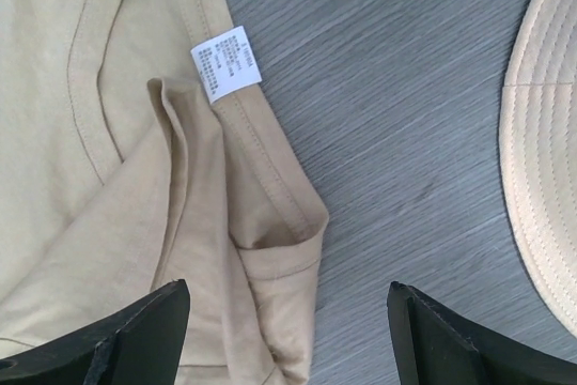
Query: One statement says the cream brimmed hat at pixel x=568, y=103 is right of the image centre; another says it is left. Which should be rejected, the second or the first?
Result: the second
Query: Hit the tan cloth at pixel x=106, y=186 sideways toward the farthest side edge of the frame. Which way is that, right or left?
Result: right
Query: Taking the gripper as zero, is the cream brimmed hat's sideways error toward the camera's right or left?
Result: right
